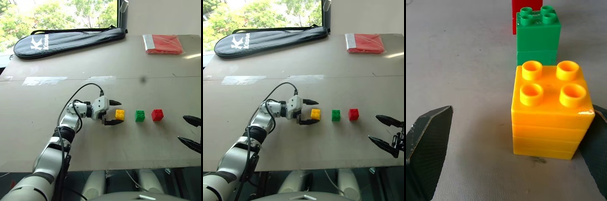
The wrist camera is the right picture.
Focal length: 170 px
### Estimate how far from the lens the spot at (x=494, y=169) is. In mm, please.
84mm

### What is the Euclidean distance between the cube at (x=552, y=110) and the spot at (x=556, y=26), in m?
0.075m

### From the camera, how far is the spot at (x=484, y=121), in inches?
4.1in

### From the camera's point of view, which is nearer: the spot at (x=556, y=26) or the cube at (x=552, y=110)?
the cube at (x=552, y=110)

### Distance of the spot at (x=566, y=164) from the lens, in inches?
3.4in

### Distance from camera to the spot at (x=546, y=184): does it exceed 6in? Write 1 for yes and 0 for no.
0

